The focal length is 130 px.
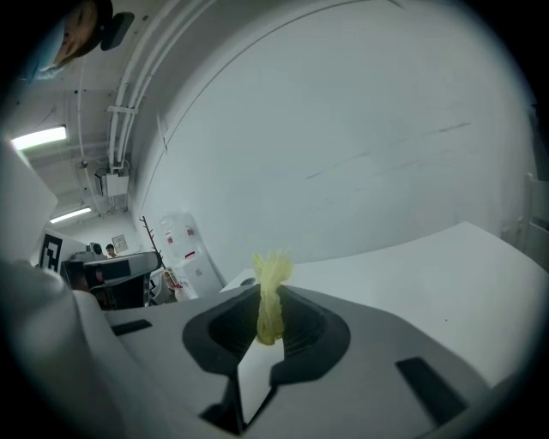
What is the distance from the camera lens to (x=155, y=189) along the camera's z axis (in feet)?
4.91

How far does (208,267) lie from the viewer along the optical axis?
1.18 m

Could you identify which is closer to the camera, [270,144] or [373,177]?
[373,177]

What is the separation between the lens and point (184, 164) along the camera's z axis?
3.380 ft

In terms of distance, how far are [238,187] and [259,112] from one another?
47.5cm

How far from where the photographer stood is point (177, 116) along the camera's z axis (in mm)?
937

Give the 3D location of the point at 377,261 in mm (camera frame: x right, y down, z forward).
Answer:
(278, 109, 283)

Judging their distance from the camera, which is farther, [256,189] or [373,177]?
[256,189]

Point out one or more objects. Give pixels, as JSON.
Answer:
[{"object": "cloth", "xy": [268, 294]}]

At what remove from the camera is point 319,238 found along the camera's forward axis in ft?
2.17

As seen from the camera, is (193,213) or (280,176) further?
(193,213)

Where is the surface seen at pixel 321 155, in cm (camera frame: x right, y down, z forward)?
(22.7, -30.5, 55.2)

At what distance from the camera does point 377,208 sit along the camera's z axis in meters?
0.49

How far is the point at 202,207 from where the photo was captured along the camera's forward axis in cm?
104.8

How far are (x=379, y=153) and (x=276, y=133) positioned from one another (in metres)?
0.51

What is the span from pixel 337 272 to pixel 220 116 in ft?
3.64

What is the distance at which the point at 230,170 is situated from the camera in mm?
808

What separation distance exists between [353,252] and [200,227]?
1.24 metres
